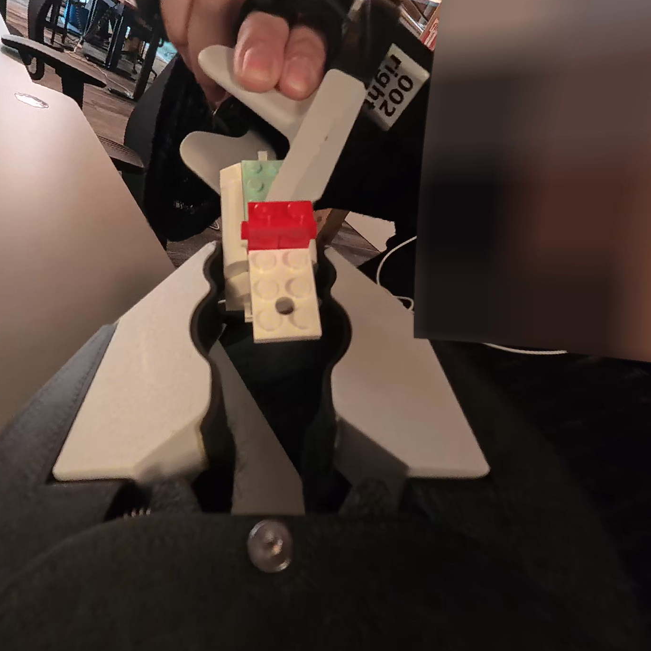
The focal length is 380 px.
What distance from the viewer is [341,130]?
0.12 metres

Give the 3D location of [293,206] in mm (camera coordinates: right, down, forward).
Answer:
(-10, -33, 101)

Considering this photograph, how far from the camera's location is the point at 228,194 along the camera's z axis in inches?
4.86

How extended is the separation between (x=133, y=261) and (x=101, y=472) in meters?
0.27

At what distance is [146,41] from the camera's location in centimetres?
391.7

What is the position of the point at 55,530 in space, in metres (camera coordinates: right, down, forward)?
(-0.039, 0.029, 0.054)

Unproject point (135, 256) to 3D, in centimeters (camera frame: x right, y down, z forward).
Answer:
(-16.0, -5.9, 29.4)

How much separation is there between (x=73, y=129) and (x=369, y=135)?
401 mm

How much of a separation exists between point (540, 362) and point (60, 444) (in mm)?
253

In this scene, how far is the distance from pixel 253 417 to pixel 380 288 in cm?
16.3

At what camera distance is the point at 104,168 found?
37.5 cm

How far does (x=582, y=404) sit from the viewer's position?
0.24 m

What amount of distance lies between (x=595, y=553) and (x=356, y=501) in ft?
0.11

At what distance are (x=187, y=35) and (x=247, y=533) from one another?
0.633ft

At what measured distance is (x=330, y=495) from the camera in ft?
0.93

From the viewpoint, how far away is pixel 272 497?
21.4 cm

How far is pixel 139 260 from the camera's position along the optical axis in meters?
0.29

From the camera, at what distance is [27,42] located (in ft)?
2.62
